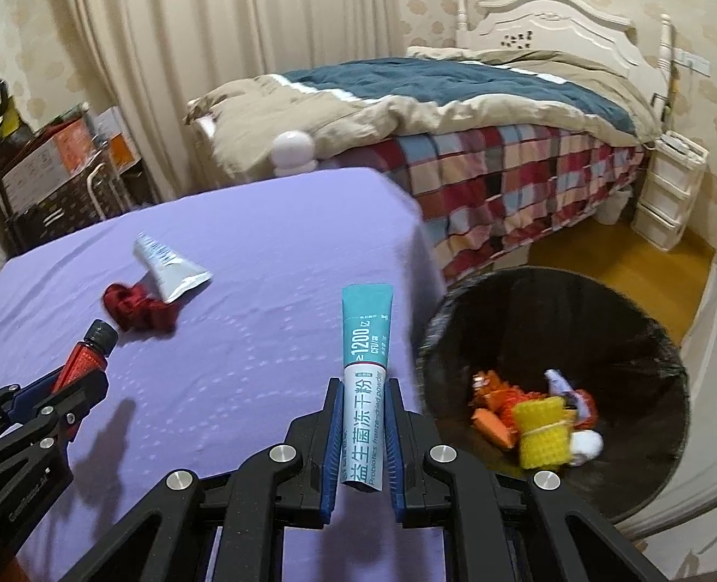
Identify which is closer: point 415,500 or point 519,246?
point 415,500

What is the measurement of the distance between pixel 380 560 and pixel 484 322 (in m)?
0.280

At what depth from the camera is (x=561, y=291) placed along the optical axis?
0.322 meters

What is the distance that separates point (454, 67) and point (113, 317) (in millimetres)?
1483

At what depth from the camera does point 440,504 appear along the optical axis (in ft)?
0.202

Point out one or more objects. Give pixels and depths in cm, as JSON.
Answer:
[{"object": "bed", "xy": [446, 102], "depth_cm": 55.3}, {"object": "white tube", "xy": [167, 268], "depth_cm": 24.3}, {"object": "crumpled red cloth", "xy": [137, 314], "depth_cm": 21.0}, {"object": "black trash bin", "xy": [631, 331], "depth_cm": 27.1}]

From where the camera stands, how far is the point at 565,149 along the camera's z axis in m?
0.759

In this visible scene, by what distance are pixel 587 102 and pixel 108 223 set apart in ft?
4.083

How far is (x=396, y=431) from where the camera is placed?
0.292ft

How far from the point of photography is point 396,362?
0.578 ft

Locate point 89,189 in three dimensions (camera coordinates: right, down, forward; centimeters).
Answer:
(-95.6, -37.3, 87.0)

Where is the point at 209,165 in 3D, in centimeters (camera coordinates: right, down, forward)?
(-78.6, -67.1, 157.1)

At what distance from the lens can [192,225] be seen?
1.111 ft

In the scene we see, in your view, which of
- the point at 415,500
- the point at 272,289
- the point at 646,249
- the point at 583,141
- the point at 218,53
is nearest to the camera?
the point at 415,500

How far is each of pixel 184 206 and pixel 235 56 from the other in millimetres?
1774

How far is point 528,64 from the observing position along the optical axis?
1.329 metres

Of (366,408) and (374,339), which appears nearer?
(366,408)

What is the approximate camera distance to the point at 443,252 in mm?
685
